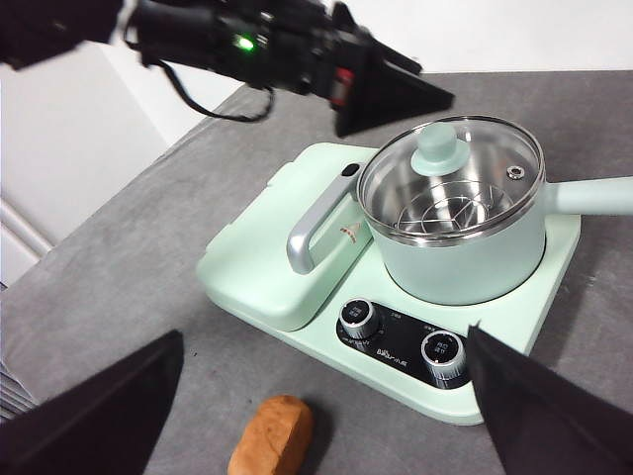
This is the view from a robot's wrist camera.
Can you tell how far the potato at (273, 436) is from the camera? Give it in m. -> 0.383m
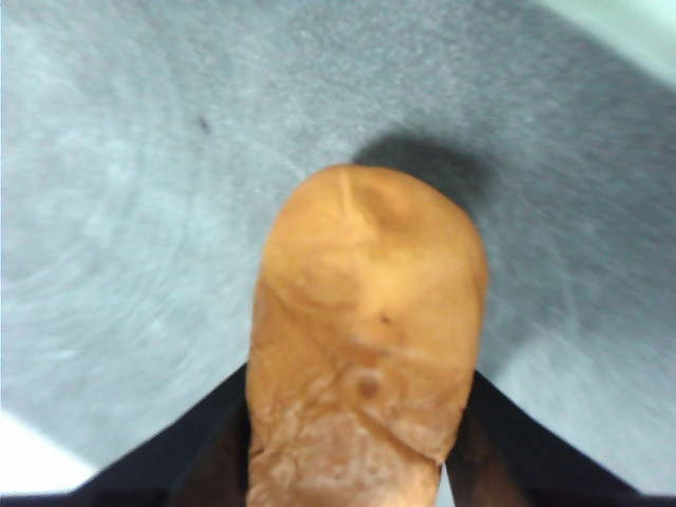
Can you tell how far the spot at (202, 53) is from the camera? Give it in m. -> 0.136m
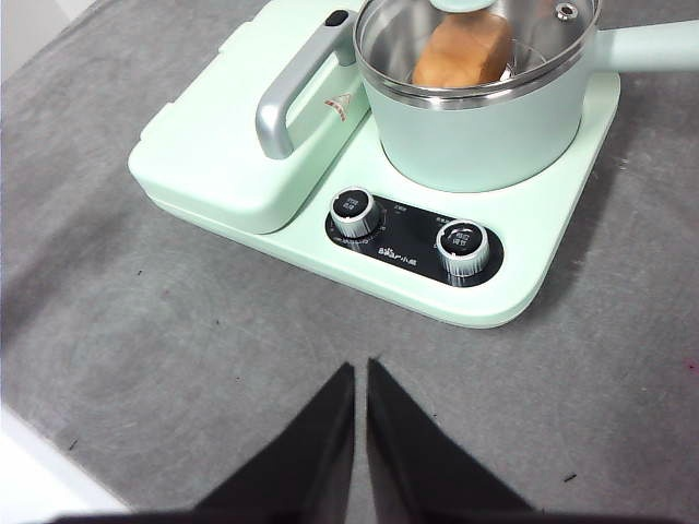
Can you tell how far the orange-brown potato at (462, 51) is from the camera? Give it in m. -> 0.312m
